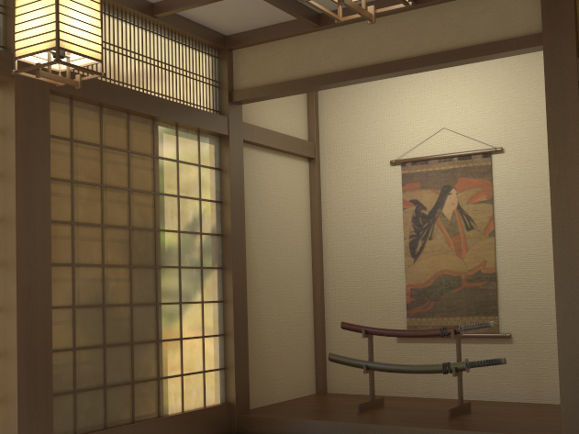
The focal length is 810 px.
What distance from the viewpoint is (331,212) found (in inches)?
287

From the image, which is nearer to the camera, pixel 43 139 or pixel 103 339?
pixel 43 139

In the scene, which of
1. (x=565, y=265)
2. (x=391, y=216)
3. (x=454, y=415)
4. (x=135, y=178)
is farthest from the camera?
(x=391, y=216)

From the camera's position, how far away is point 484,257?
655 centimetres

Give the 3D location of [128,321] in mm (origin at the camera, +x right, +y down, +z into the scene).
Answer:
(-1032, 672, 5171)

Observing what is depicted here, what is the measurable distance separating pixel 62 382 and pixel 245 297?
1.85 meters

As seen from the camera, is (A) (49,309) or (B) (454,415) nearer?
(A) (49,309)

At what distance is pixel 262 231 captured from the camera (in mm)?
6604

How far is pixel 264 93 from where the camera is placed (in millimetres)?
6057

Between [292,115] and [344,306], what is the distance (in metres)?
1.74

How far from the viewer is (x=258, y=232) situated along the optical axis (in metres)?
6.54

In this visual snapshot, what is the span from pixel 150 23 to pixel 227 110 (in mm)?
918

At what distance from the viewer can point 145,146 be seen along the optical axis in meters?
5.45

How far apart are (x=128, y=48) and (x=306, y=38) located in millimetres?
1325

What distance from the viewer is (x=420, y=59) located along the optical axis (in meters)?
5.44

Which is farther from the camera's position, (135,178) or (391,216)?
(391,216)

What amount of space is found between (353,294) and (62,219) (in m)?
3.11

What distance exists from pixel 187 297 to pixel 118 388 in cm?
91

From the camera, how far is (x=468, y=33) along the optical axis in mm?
5334

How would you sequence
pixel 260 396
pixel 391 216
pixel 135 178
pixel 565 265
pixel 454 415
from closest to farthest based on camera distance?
pixel 565 265 < pixel 135 178 < pixel 454 415 < pixel 260 396 < pixel 391 216

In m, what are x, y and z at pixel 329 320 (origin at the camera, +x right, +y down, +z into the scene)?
(0.36, 0.92, 7.23)

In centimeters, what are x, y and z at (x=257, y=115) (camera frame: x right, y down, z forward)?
(-26, -83, 666)

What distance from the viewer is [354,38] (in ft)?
18.9
